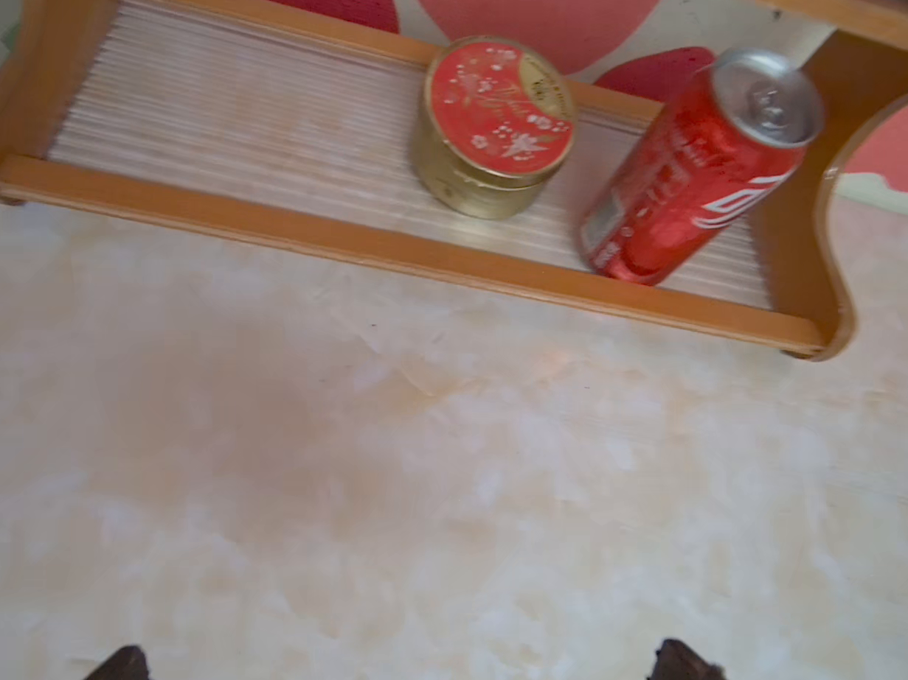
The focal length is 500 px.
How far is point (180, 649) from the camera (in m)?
0.198
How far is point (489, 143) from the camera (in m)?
0.289
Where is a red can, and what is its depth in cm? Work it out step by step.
Location: (690, 175)
Edge pixels: (650, 125), (742, 214)
Size in the image = √((742 - 650)² + (214 - 125)²) = 128 px
Real size ≈ 6.1 cm
Depth = focal length × real size / size in the image = 500 × 6.1 / 128 = 23.8 cm
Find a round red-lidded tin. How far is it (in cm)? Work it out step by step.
Location: (495, 127)
Edge pixels: (476, 217), (512, 42)
Size in the image = √((512 - 476)² + (217 - 42)²) = 179 px
Real size ≈ 10.7 cm
Depth = focal length × real size / size in the image = 500 × 10.7 / 179 = 29.9 cm
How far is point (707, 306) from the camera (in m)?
0.296
